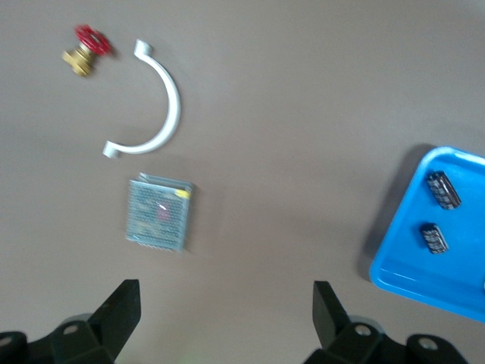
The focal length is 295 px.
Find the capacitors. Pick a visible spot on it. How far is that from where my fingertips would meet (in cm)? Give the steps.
Where the fingertips would meet: at (226, 296), depth ≈ 16.4 cm
Capacitors: at (434, 236), depth ≈ 49.0 cm
Forward = object depth − fingertip depth = 49.0 − 16.4 = 32.6 cm
Right of the fingertips ≈ 33.0 cm
Down from the fingertips ≈ 2.5 cm
Straight-line distance = √(forward² + right² + down²) = √(32.6² + 33.0² + 2.5²) = 46.5 cm
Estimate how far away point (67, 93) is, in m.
0.507
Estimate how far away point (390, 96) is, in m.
0.473
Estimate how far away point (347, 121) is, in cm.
48.7
